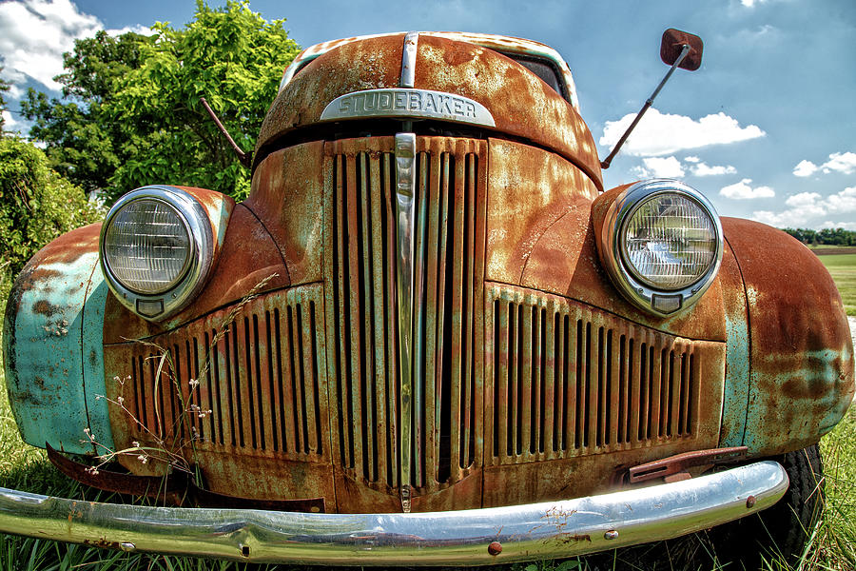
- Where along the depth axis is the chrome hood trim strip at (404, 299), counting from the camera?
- 93.2cm
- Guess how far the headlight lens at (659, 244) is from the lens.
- 99.3cm
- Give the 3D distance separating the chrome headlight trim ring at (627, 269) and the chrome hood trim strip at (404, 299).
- 37.7cm
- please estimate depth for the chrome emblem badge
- 95.7cm
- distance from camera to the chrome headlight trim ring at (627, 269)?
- 98.4cm
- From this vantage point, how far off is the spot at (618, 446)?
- 100.6cm
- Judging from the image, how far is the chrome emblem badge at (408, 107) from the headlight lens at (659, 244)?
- 47.9cm
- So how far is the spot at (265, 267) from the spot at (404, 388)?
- 32.6cm
